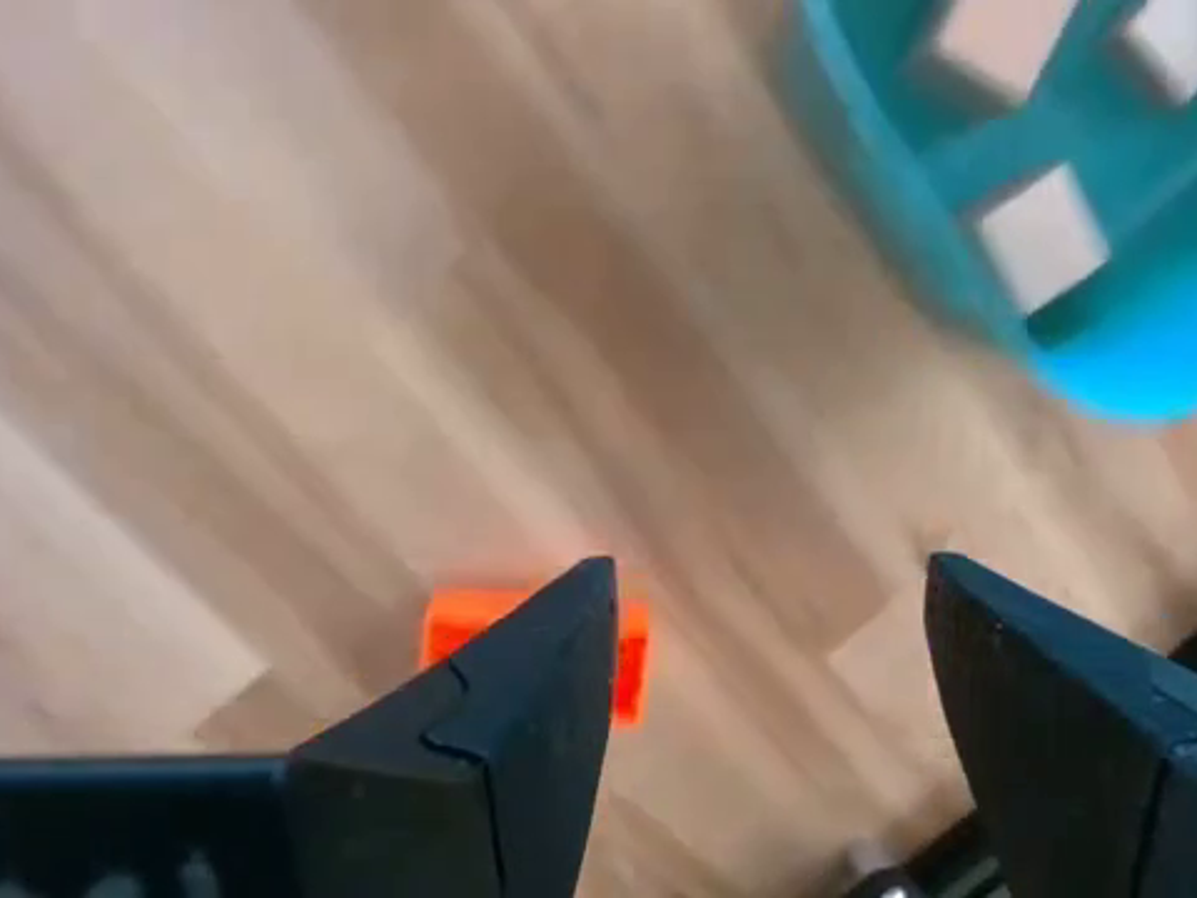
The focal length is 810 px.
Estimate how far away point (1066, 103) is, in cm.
24.2
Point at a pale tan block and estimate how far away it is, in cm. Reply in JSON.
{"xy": [1046, 245], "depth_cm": 22.8}
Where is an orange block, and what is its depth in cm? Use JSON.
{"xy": [470, 607], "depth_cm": 24.1}
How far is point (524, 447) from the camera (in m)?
0.241
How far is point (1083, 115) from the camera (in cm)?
24.3
